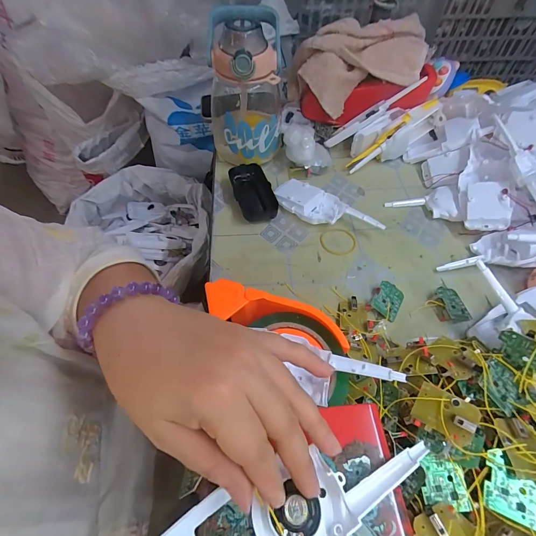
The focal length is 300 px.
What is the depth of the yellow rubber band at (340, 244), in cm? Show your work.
Edge pixels: (319, 242), (356, 242)
Actual span ≈ 5.1 cm
Span in the image = 356 - 319 = 37 px
Distance from the camera = focal length · actual span / span in the image = 300 · 5.1 / 37 = 41.4 cm
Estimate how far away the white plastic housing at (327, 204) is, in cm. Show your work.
Edge pixels: (286, 181), (384, 229)
Actual span ≈ 15.6 cm
Span in the image = √((384 - 286)² + (229 - 181)²) = 109 px
Distance from the camera = focal length · actual span / span in the image = 300 · 15.6 / 109 = 42.9 cm
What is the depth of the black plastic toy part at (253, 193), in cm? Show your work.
Edge pixels: (241, 164), (265, 221)
Actual span ≈ 9.3 cm
Span in the image = √((265 - 241)² + (221 - 164)²) = 62 px
Distance from the camera = focal length · actual span / span in the image = 300 · 9.3 / 62 = 45.0 cm
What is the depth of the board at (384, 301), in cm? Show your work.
Edge pixels: (394, 284), (379, 314)
Actual span ≈ 4.0 cm
Span in the image = √((394 - 379)² + (314 - 284)²) = 34 px
Distance from the camera = focal length · actual span / span in the image = 300 · 4.0 / 34 = 35.3 cm
